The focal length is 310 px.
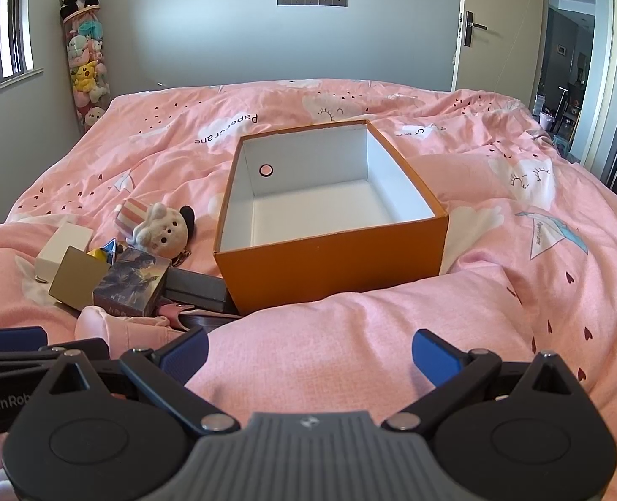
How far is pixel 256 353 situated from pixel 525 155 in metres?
0.767

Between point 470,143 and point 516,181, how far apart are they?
0.279 metres

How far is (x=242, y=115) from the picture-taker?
731 millimetres

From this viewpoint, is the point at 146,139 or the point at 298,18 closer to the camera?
the point at 146,139

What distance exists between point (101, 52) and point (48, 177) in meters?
1.594

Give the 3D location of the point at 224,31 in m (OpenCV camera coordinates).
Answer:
(-0.531, -1.377, 1.597)

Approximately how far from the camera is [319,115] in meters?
0.875

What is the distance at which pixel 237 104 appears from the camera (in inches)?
30.15

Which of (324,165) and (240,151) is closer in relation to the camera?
(240,151)

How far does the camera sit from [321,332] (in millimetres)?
194

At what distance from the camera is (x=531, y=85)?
1.745 metres

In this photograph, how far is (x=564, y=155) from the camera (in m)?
2.428

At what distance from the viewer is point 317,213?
19.69 inches

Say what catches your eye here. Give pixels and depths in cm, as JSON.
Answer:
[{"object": "white box", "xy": [61, 244], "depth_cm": 34.2}, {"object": "tan box", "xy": [78, 277], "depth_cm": 26.1}, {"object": "dark flat box", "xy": [199, 288], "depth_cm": 30.9}, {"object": "plush toy", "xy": [165, 227], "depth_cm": 39.7}, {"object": "open orange box", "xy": [334, 267], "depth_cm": 28.7}, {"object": "door", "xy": [469, 35], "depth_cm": 152.6}]

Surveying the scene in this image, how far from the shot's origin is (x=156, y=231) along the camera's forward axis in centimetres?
38.8

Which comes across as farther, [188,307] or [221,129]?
[221,129]

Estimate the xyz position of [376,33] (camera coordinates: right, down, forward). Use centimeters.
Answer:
(43.0, -139.3, 164.7)

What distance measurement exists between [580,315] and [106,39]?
100.17 inches
